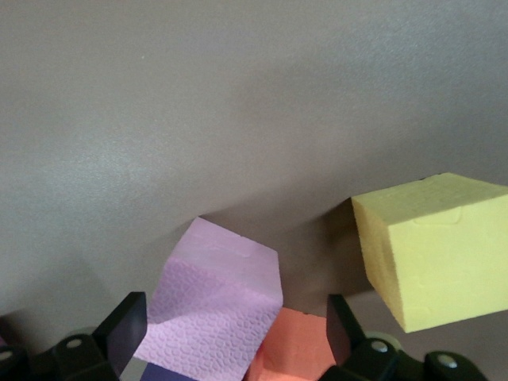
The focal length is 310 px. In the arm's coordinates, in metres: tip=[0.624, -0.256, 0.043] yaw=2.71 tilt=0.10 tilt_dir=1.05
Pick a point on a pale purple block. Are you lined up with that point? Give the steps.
Pale purple block: at (215, 305)
Going straight down, the gripper lands at: (237, 310)
Error right in the picture ≈ -0.009 m
Error up in the picture ≈ 0.014 m
Picture right, in the arm's axes = (cos(yaw), sin(yaw)) = (cos(2.71), sin(2.71)) = (-0.908, 0.418)
Picture up, in the arm's axes = (-sin(yaw), cos(yaw)) = (-0.418, -0.908)
Move = error right * picture right + error up * picture up = -0.009 * (-0.908, 0.418) + 0.014 * (-0.418, -0.908) = (0.002, -0.016) m
Target = tip + move = (0.624, -0.256) + (0.002, -0.016) = (0.626, -0.272) m
Length of the move = sqrt(0.002^2 + (-0.016)^2) = 0.016 m
Lined up (within 0.02 m)? 0.016 < 0.02, so yes
